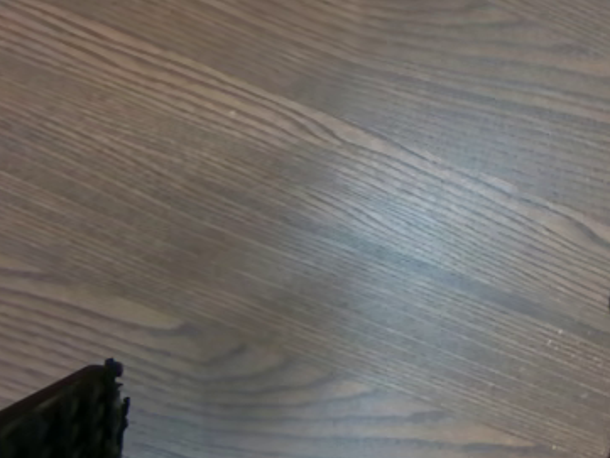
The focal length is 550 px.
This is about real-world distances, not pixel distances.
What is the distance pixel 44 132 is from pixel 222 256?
0.14 meters

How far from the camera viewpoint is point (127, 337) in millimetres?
374

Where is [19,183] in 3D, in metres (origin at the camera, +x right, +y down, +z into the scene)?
(-0.179, -0.030, 0.378)

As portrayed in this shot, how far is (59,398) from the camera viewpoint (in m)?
0.09

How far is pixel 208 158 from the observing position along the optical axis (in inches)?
14.80

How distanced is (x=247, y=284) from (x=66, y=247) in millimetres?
116

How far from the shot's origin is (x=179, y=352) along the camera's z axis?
0.37 metres

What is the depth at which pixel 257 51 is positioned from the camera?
0.38 meters

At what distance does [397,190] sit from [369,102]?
64 mm

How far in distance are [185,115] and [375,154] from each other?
0.425 ft

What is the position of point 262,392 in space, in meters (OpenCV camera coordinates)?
(-0.026, 0.107, 0.372)

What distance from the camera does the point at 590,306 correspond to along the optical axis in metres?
0.37

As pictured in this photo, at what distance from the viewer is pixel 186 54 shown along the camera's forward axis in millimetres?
378

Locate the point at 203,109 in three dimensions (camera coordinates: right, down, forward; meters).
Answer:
(-0.066, -0.080, 0.377)

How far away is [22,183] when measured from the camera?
1.238ft

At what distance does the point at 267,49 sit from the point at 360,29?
0.07m

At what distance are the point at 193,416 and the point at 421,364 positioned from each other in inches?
5.98

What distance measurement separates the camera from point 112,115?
37.8 cm
